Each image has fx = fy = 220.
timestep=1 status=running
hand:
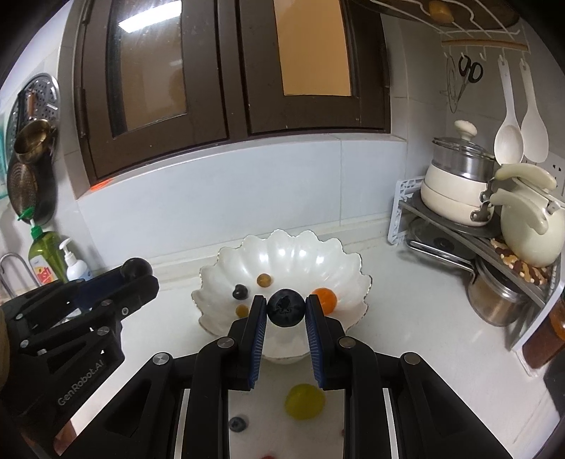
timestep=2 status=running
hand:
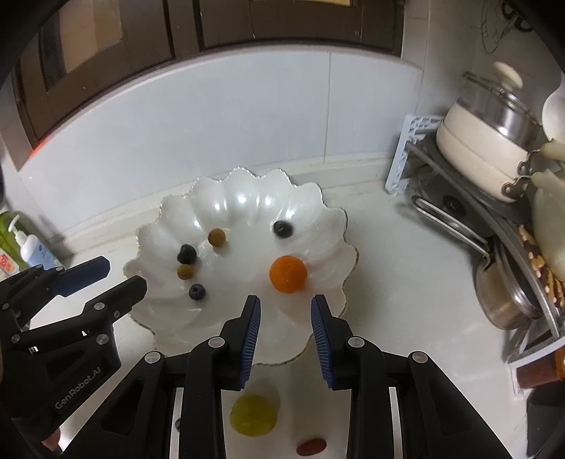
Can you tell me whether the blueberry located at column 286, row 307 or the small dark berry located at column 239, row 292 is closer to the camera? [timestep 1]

The blueberry

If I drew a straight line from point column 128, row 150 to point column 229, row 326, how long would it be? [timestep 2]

About 31.7 centimetres

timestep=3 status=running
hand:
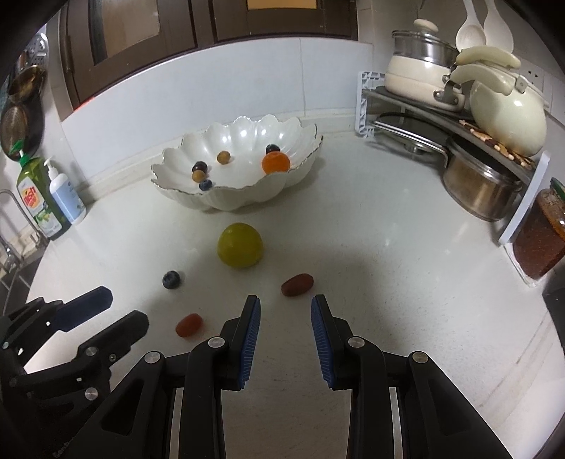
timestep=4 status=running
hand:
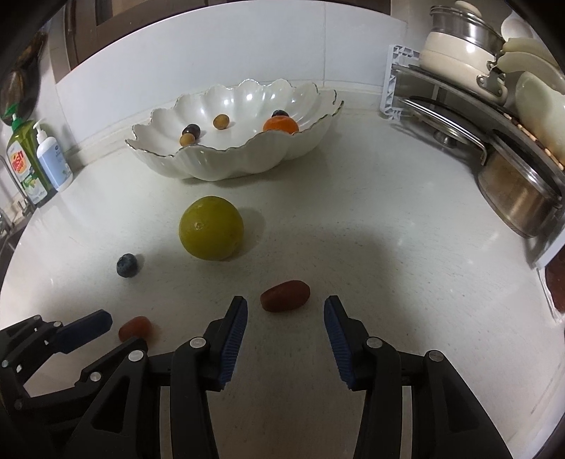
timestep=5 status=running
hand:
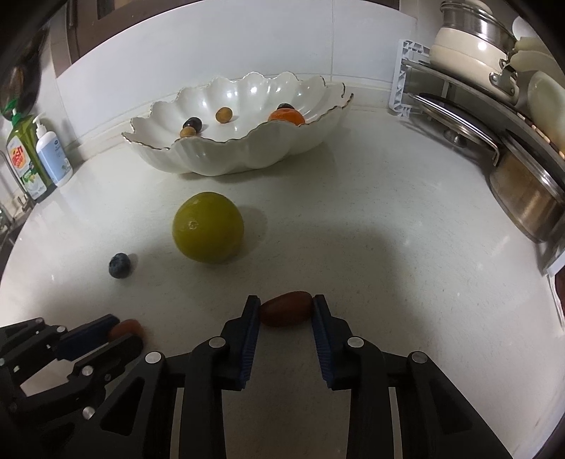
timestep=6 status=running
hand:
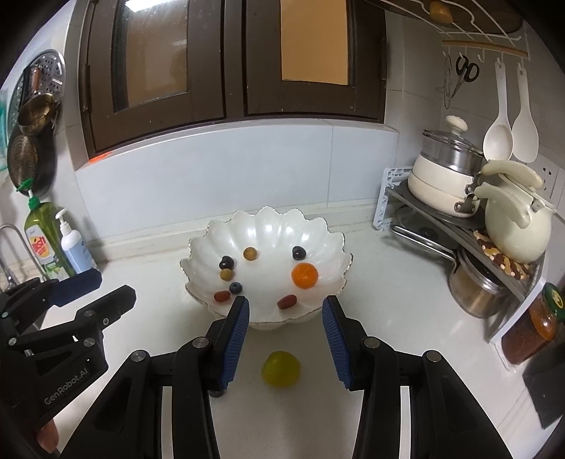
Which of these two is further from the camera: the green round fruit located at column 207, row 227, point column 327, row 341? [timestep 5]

The green round fruit located at column 207, row 227

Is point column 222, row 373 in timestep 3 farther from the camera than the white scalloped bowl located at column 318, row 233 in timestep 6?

No

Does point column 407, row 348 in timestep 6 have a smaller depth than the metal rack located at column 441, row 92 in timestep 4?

Yes

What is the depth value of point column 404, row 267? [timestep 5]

About 14.6 centimetres

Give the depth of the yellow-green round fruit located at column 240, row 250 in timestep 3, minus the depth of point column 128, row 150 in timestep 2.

-3.3 centimetres

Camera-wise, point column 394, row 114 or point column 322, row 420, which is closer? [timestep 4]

Point column 322, row 420

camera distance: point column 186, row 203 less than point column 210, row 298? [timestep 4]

No

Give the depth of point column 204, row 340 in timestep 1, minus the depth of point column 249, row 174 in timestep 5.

10.4 centimetres

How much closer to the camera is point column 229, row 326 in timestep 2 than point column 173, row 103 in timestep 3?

25.6 centimetres

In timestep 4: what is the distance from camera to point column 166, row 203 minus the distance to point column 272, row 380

About 10.2 centimetres

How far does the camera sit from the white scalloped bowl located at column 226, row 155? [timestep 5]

About 15.8 centimetres

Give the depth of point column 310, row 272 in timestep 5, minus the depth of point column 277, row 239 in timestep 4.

-3.3 centimetres

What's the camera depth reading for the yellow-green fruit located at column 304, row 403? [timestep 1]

About 19.7 centimetres

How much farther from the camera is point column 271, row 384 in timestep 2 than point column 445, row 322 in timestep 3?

3.7 centimetres

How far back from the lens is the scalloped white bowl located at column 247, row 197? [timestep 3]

About 25.6 centimetres

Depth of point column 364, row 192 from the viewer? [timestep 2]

About 39.1 centimetres

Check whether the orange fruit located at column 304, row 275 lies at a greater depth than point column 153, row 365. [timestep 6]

Yes

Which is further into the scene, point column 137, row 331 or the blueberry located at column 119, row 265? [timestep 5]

The blueberry located at column 119, row 265

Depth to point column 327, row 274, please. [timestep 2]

About 24.6 centimetres

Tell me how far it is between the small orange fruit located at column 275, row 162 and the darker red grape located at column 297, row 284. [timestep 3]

About 20.2 centimetres

